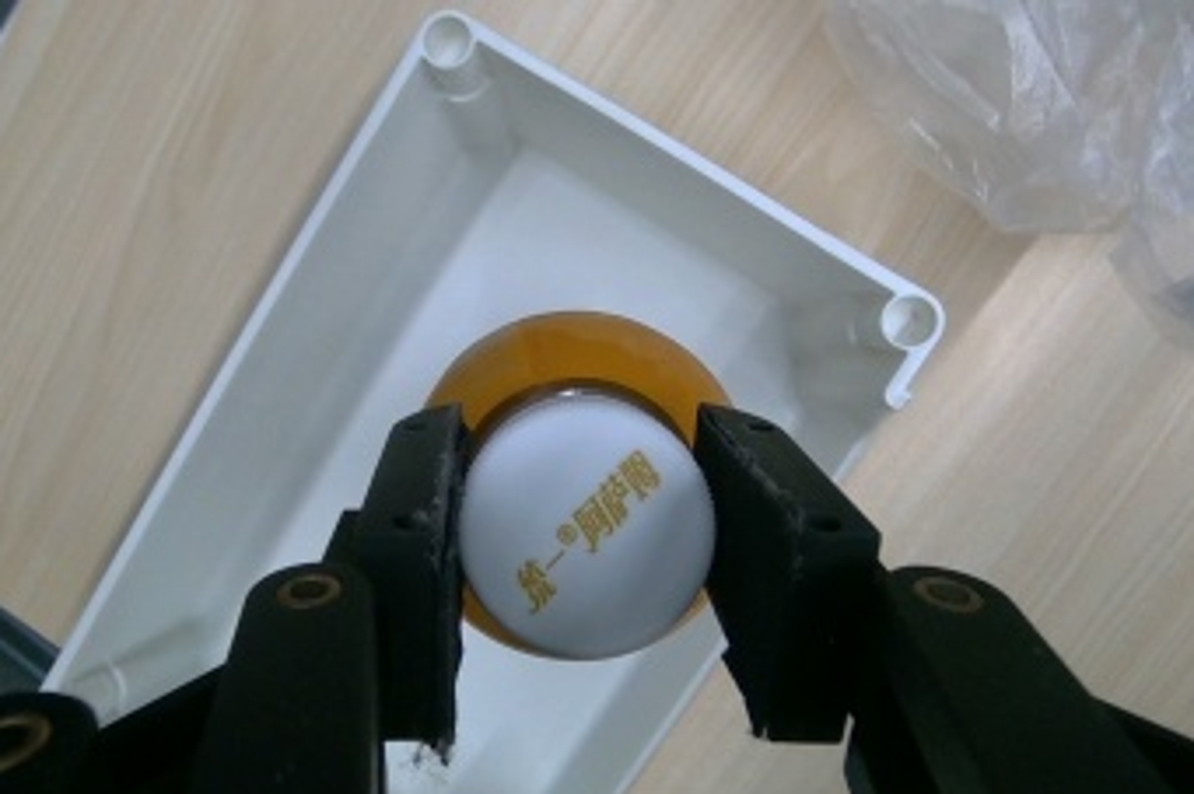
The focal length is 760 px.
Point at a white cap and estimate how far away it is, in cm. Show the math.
Pixel: (589, 515)
Endpoints: (586, 393), (586, 655)
Size in pixels = 655 - 393 = 262 px
Physical size ≈ 3.2 cm
Depth = focal length × physical size / size in pixels = 760 × 3.2 / 262 = 9.3 cm
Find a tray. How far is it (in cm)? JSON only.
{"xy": [512, 204], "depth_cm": 32.6}
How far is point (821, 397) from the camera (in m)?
0.305
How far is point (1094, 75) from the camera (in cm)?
23.3
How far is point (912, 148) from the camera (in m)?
0.250
